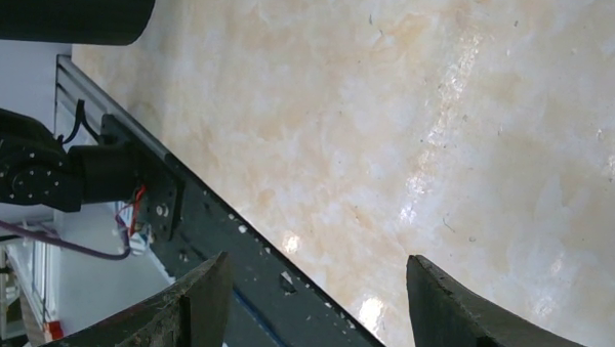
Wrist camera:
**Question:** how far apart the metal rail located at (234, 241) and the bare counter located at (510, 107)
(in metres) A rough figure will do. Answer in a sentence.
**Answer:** The segment joining the metal rail located at (234, 241) and the bare counter located at (510, 107) has a length of 0.26 m.

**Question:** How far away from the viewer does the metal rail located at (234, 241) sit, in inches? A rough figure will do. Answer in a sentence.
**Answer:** The range from the camera to the metal rail located at (234, 241) is 15 in.

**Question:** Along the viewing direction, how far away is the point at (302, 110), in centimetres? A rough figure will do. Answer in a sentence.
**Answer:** Measured from the camera, the point at (302, 110) is 31 cm away.

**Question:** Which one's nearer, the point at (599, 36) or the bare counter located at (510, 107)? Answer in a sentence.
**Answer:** Depth-wise, of the point at (599, 36) and the bare counter located at (510, 107), the nearer is the point at (599, 36).

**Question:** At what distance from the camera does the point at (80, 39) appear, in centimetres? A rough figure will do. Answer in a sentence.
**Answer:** The depth of the point at (80, 39) is 46 cm.

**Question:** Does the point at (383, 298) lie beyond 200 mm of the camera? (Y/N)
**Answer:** Y

